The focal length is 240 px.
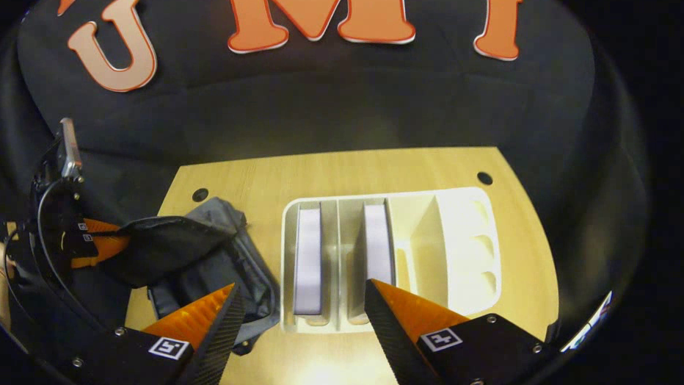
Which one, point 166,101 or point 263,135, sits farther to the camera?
point 263,135

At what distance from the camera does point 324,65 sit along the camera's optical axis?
40.3 cm

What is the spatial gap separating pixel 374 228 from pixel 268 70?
389 mm

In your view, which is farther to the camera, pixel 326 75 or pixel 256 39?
pixel 326 75

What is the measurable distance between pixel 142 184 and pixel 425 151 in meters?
0.997

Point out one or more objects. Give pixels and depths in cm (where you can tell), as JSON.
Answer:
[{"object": "schoolbag", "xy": [211, 265], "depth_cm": 44.5}, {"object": "bookshelf", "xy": [455, 250], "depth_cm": 33.6}, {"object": "table", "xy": [336, 375]}]

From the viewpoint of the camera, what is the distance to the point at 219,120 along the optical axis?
1.675 ft

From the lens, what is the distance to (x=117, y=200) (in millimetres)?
635

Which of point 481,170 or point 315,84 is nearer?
point 315,84

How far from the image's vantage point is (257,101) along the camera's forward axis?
0.475 metres

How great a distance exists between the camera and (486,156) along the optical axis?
0.675 m

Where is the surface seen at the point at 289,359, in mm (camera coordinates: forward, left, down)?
(378, 88, 415)

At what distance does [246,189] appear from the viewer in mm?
634

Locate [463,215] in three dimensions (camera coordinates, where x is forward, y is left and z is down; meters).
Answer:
(0.361, -0.210, 0.044)

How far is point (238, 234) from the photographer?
18.94 inches

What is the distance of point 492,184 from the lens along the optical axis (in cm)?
60.5

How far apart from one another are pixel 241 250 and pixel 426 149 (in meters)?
0.610

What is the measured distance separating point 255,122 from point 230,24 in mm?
303
